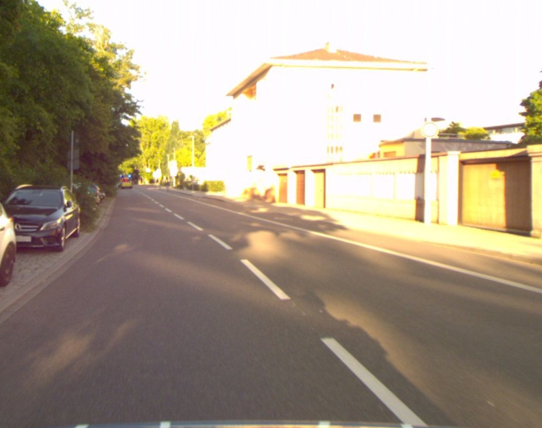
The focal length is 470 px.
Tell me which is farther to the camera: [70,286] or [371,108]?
[371,108]

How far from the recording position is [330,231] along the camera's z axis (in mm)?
17223

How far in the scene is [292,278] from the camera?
814cm

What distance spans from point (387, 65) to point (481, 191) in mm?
22869

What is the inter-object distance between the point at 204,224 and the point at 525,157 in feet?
33.1

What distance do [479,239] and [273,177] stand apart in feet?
72.2

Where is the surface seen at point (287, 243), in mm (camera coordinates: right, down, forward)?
(271, 760, 12904)

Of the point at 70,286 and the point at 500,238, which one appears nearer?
the point at 70,286

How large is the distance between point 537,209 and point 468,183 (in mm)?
3251

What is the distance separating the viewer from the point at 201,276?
8266 mm

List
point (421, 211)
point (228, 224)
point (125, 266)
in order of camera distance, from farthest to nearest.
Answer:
point (421, 211) → point (228, 224) → point (125, 266)

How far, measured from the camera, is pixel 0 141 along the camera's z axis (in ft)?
29.6

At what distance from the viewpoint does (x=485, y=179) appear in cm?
1718

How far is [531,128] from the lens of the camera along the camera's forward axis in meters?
62.3

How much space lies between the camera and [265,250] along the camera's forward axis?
11.4 meters

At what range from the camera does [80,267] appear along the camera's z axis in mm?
9086

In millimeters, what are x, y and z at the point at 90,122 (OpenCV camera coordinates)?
(-10967, -5507, 26490)

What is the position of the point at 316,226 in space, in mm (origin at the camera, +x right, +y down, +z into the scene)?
(1485, 464, 18809)

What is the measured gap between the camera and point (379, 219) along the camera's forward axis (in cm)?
2161

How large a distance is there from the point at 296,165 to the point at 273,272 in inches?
1128

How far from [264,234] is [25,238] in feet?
25.0

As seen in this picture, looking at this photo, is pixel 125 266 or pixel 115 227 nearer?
pixel 125 266

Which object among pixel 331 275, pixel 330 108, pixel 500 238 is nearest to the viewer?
pixel 331 275
